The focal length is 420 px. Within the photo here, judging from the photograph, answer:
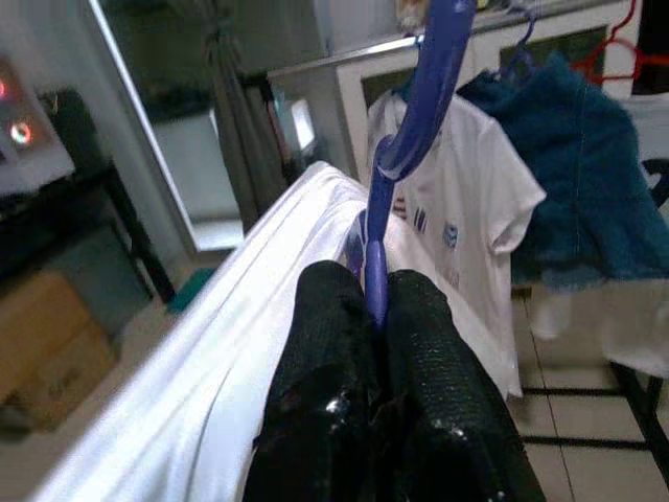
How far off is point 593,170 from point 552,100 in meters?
0.118

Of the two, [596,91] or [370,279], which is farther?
[596,91]

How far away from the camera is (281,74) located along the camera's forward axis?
0.757 metres

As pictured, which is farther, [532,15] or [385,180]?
[532,15]

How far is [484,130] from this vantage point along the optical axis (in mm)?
598

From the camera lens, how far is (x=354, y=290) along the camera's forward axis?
0.269ft

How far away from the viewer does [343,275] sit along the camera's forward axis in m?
0.086

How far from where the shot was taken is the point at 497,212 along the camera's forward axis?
641 mm

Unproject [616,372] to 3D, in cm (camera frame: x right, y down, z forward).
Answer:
(68.6, 31.0, 101.4)

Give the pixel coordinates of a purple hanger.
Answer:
(412, 127)

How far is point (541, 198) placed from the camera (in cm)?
60.4

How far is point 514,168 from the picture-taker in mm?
600

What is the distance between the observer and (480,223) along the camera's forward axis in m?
0.676

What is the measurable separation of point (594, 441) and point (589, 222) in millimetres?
577

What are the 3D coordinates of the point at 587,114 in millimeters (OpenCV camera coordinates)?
(351, -185, 577)

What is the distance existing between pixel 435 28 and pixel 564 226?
0.681m

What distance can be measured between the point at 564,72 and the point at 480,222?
0.244m
